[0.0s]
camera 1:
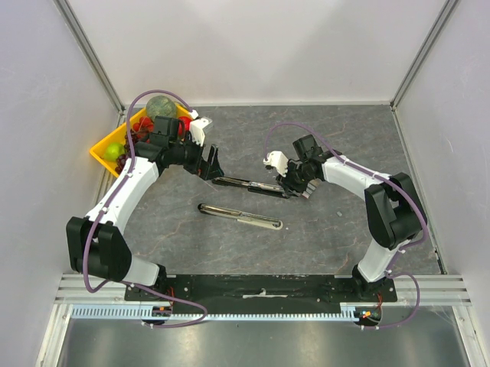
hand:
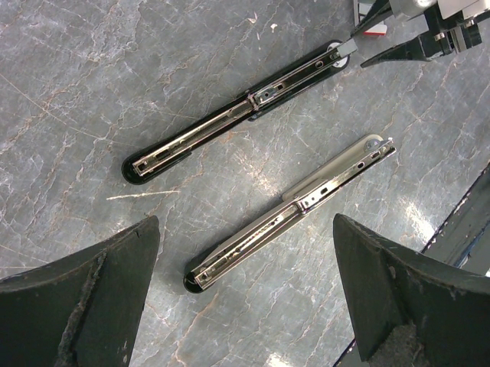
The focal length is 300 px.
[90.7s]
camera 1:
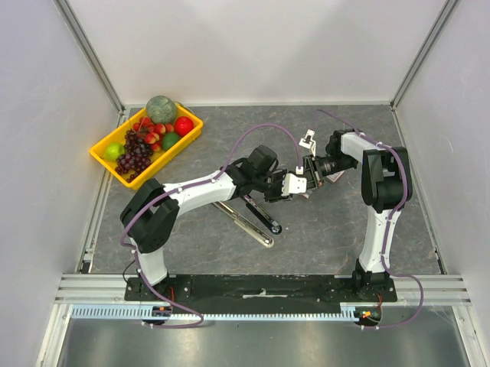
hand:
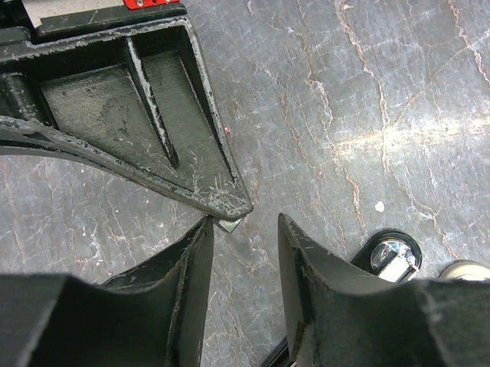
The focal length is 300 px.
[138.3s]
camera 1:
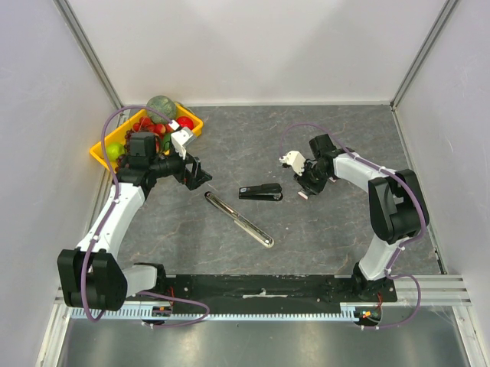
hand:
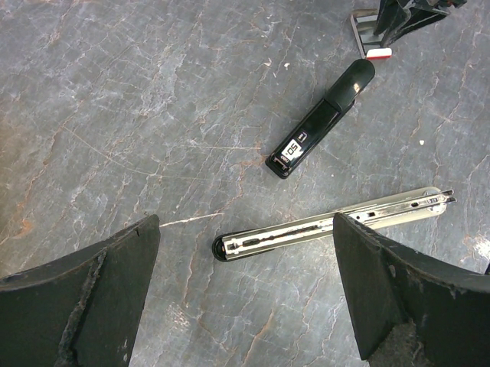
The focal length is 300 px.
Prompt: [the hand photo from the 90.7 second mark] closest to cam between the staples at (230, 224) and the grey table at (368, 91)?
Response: staples

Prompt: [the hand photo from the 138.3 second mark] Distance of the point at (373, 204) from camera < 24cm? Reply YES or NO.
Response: NO.

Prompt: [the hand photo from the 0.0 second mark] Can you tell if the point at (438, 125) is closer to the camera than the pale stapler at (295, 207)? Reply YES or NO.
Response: NO.

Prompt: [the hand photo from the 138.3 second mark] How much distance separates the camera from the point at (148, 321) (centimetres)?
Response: 29.7

